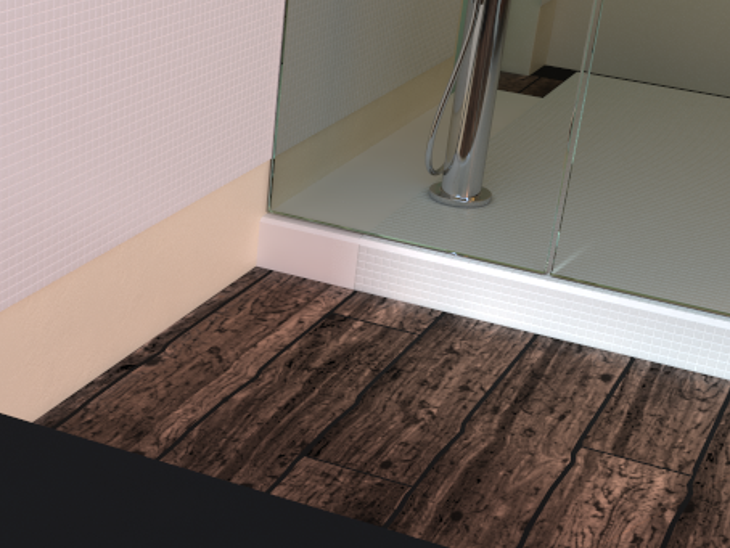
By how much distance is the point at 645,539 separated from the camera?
2.38 meters

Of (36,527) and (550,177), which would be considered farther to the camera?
(550,177)

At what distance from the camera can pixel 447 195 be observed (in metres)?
3.08

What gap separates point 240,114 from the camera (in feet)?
9.85

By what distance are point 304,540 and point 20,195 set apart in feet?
5.06

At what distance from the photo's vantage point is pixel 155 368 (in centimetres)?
278

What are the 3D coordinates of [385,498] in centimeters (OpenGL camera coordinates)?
(3, -38, -241)

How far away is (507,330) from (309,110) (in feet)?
2.13

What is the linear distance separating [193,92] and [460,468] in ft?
2.93

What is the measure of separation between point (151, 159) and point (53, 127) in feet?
1.21

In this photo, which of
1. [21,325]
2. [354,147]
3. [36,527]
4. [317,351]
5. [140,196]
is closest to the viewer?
[36,527]

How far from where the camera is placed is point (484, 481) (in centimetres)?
250

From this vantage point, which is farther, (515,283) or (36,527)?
(515,283)

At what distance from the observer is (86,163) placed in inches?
96.9

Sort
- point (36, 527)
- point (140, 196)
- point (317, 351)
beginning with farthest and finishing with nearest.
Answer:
point (317, 351)
point (140, 196)
point (36, 527)

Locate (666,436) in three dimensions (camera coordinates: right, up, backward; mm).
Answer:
(570, -308, -2719)

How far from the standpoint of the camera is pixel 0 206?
7.38ft

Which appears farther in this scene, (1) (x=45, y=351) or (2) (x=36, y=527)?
(1) (x=45, y=351)

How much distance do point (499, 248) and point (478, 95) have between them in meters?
0.34

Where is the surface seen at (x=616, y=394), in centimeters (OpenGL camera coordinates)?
(50, -24, -286)

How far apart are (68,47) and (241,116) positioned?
0.73 meters

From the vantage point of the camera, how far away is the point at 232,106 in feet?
9.69

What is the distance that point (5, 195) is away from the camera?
2253mm
